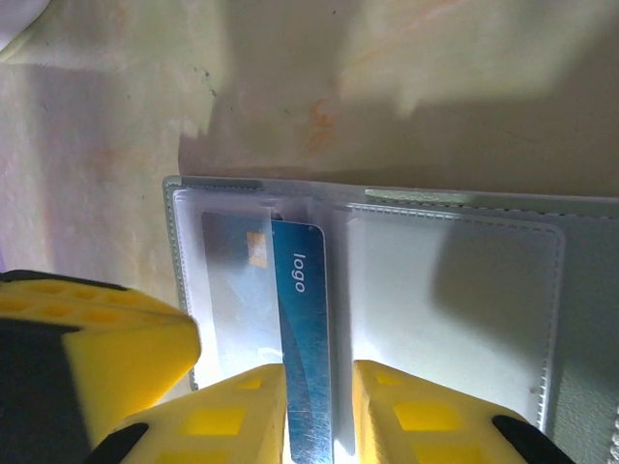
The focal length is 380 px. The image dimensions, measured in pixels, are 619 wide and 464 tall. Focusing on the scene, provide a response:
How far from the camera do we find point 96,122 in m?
0.205

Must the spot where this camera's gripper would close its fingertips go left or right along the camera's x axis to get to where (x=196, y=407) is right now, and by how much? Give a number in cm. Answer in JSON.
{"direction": "left", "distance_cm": 2.3}

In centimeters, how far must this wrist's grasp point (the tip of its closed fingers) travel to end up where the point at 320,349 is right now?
1.8

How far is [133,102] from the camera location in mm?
173

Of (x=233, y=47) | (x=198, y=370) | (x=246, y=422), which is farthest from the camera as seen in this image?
(x=198, y=370)

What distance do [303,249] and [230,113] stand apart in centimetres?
5.9

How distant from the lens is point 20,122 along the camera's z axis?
296 mm

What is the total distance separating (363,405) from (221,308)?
0.079 meters

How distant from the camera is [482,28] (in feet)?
0.247

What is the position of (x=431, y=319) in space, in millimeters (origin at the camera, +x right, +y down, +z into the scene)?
(28, 20, 88)

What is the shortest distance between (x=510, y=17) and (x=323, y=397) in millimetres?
107

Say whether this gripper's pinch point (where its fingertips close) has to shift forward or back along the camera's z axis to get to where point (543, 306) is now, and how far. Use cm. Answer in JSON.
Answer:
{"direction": "back", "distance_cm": 2.1}

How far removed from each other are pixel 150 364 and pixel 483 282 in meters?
0.095

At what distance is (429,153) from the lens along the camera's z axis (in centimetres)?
8.8

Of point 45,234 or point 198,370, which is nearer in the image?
point 198,370

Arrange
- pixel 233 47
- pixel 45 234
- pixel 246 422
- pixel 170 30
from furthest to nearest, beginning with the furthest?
pixel 45 234
pixel 170 30
pixel 233 47
pixel 246 422

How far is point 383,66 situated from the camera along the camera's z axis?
9.1 cm

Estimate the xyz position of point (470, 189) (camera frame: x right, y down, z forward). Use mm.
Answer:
(35, -10, 84)

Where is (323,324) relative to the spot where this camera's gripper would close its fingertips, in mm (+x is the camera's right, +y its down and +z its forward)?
(1, -10, 15)

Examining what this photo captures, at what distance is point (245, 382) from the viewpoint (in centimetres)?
8.0

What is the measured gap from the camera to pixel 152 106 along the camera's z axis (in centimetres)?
16.3

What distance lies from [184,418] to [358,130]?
0.077 m

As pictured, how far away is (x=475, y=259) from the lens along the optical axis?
0.079 metres

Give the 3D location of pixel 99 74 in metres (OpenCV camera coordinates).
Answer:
(-0.109, -0.081, 0.191)

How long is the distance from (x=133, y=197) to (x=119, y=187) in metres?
0.017

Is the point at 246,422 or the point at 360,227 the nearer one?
the point at 246,422

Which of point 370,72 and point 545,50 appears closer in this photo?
point 545,50
